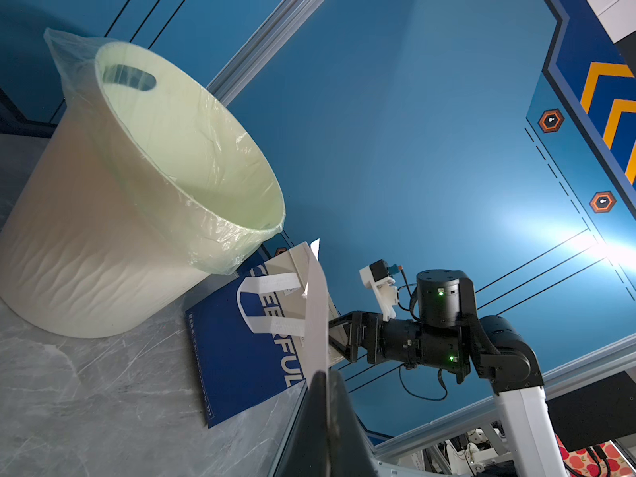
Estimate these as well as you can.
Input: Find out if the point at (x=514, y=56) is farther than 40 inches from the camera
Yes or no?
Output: no
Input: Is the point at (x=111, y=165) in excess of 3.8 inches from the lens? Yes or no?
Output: yes
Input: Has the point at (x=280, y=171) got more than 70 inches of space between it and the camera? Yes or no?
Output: no
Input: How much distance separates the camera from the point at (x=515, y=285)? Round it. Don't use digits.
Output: twenty-four inches
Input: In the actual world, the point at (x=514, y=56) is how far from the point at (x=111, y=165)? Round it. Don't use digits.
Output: twenty-eight inches
